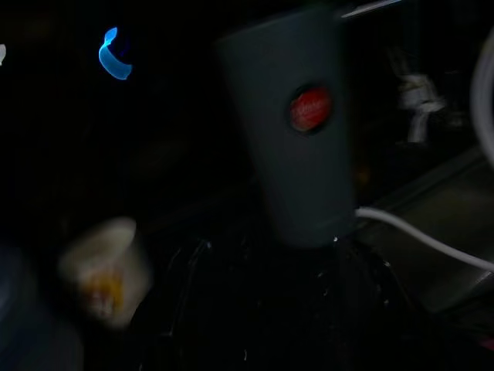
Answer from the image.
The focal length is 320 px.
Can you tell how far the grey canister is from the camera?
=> ~30.2 cm.
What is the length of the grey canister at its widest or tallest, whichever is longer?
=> ~23.7 cm.
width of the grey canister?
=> ~10.3 cm.
